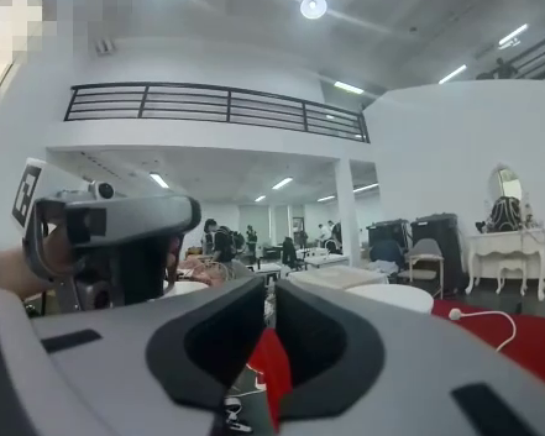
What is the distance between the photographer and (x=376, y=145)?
349.3cm

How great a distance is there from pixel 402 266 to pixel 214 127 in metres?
3.42

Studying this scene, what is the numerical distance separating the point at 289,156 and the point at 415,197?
238.8cm

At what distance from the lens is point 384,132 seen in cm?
319.3

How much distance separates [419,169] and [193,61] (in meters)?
4.83

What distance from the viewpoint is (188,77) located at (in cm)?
275.8

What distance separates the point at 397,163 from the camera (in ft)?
10.06

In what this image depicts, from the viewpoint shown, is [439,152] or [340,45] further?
[340,45]

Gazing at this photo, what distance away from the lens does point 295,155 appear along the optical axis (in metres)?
3.18

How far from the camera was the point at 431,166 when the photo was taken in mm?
2390

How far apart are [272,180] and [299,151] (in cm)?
201.5

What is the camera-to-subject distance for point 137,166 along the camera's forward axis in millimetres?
3558

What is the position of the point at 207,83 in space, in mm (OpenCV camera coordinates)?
(-1270, -2511, 2877)

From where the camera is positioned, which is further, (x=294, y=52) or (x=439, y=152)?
(x=294, y=52)

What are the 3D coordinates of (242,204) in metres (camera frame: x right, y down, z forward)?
(-1.241, -0.554, 7.720)

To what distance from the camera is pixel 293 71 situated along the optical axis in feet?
11.90

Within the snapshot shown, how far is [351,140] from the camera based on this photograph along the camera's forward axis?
347.7 centimetres

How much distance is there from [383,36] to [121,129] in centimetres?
634.8

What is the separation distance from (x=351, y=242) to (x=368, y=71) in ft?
17.08

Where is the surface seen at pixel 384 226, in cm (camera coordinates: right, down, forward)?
(182.2, 18.1, 278.3)

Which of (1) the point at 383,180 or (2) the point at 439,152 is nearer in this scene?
(2) the point at 439,152
